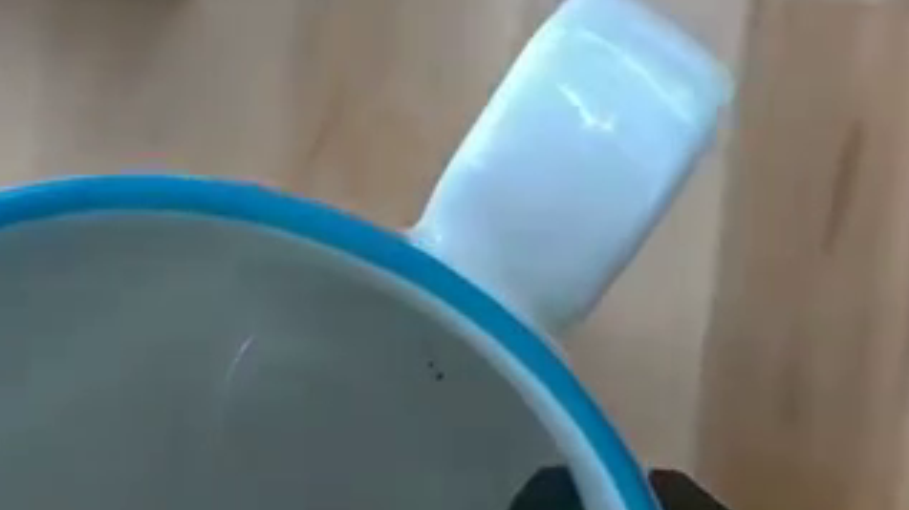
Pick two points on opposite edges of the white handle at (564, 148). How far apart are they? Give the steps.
Physical size ≈ 1.7 cm
Edges: (492, 100), (661, 213)
Apparent size = √((661 - 492)² + (213 - 100)²) = 203 px
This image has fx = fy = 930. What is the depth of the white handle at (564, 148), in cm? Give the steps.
Depth = focal length × physical size / apparent size = 930 × 1.7 / 203 = 7.8 cm
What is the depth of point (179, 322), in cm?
8.9
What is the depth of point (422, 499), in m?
0.100
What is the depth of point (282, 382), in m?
0.094
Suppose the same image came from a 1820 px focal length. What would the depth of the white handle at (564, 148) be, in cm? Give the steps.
Depth = focal length × physical size / apparent size = 1820 × 1.7 / 203 = 15.2 cm
